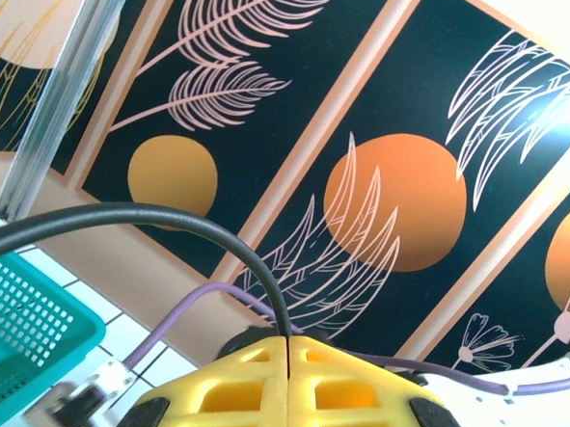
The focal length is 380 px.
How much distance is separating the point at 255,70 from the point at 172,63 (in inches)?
5.90

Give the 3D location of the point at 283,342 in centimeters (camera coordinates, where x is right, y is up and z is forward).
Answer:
(0.0, -2.9, 8.6)

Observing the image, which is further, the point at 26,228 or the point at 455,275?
the point at 455,275

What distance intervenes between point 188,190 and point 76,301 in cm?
27.9

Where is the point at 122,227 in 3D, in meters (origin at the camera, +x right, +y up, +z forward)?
(-0.311, -0.028, 0.724)

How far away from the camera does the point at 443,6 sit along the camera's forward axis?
1.869 ft

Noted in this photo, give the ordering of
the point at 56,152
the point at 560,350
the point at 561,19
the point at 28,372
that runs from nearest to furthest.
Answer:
the point at 28,372, the point at 561,19, the point at 560,350, the point at 56,152

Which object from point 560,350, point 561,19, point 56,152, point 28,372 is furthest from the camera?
point 56,152

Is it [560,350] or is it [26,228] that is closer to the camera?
[26,228]

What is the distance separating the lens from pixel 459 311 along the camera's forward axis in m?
0.641

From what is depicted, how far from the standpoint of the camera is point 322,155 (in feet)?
2.099

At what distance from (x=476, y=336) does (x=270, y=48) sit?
59.1cm

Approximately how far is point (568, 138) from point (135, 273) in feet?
2.508

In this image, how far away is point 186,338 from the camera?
729mm

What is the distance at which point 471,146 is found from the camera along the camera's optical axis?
1.957 ft

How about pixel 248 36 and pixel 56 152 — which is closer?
pixel 248 36

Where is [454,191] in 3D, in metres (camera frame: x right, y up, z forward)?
(0.270, 0.035, 0.612)

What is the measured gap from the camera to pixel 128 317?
0.664 m

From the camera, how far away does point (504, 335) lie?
0.634m

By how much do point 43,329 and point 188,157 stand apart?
0.351 metres

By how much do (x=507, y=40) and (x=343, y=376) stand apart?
2.130 ft

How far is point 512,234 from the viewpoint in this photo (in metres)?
0.607

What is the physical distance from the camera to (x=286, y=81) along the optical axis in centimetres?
62.9
